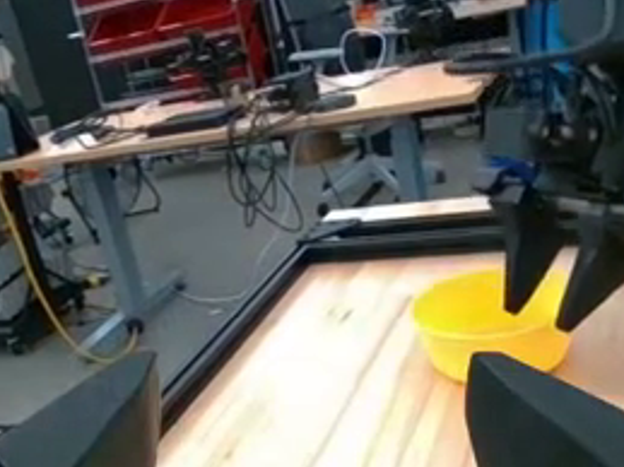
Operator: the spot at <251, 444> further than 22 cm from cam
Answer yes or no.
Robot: Yes.
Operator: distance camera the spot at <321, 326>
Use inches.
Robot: It's about 27.8 in away.
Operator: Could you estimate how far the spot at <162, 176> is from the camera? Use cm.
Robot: About 548.0 cm.
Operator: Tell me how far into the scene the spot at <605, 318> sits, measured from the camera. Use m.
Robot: Looks like 0.616 m.
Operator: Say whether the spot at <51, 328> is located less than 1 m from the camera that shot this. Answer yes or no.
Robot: No.
